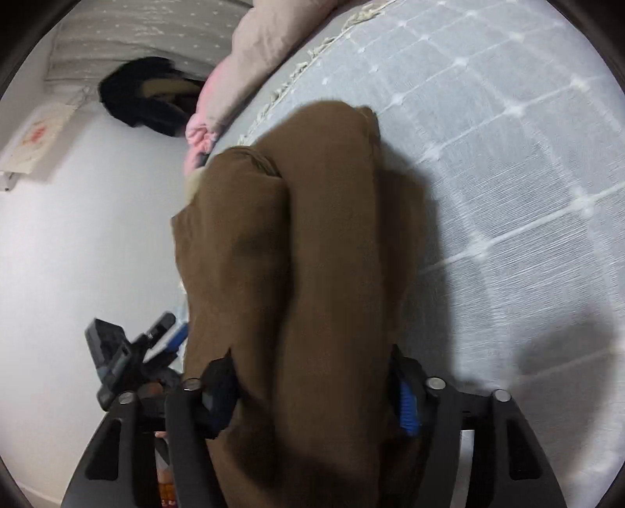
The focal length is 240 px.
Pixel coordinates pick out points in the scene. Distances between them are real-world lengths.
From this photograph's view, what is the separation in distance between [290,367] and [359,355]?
2.7cm

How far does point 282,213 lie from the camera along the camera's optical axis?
103mm

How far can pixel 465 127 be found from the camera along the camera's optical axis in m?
0.115

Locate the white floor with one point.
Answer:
(78, 234)

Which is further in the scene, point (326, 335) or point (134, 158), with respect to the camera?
point (134, 158)

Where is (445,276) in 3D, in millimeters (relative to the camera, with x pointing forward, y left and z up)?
(120, -73, -5)

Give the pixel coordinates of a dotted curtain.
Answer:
[129,31]

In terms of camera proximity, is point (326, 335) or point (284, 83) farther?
point (284, 83)

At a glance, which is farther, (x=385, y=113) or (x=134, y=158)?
(x=134, y=158)

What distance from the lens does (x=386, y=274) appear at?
11.4 cm

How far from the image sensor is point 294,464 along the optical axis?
7.3 cm

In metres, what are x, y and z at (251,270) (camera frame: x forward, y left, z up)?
(0.096, 0.026, -0.001)

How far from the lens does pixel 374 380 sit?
0.082 metres

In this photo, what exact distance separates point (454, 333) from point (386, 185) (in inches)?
3.53

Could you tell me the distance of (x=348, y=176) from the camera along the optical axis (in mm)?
96

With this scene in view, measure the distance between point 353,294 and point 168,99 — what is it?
2205mm

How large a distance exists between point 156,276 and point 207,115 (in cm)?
106.0

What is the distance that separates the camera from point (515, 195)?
3.59 inches

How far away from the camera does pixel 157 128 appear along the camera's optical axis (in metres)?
1.472
